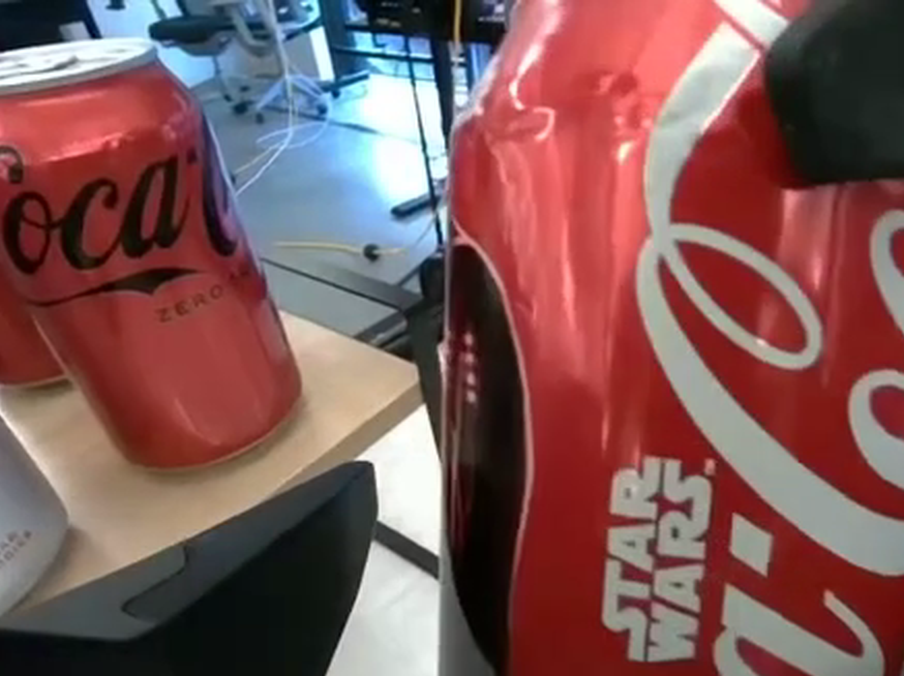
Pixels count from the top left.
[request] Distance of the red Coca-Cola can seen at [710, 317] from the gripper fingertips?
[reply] The red Coca-Cola can seen at [710, 317] is 6 centimetres away.
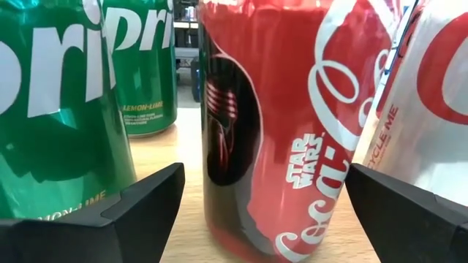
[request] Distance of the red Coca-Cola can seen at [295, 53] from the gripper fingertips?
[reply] The red Coca-Cola can seen at [295, 53] is 6 centimetres away.
